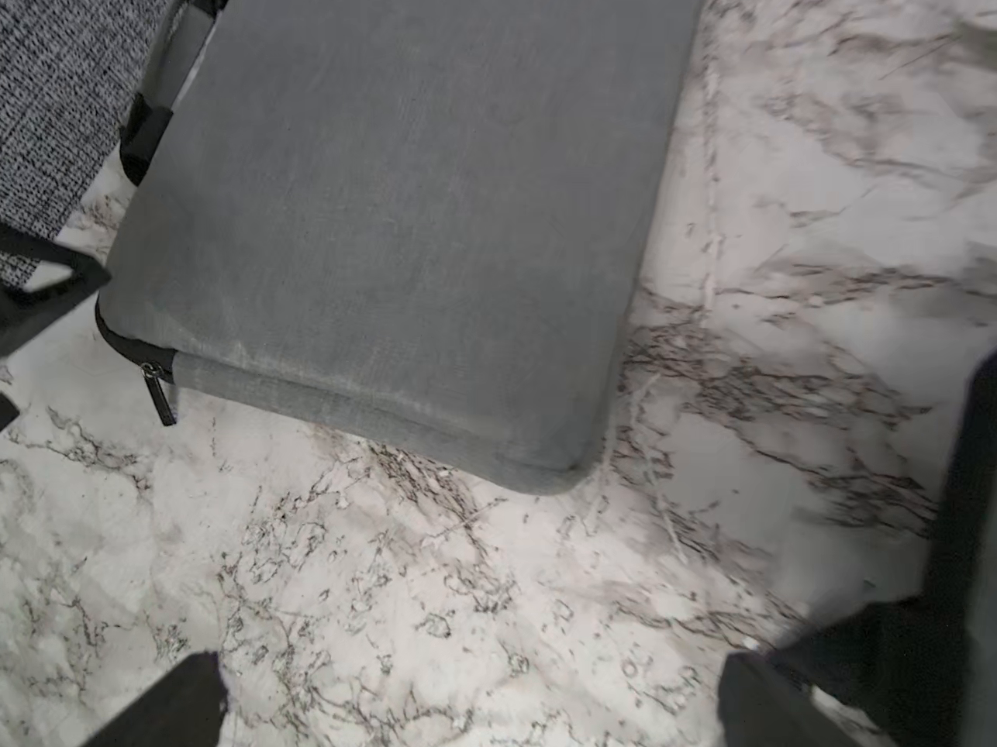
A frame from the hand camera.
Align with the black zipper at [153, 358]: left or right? Left
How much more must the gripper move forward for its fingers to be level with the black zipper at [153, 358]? 19.9 centimeters
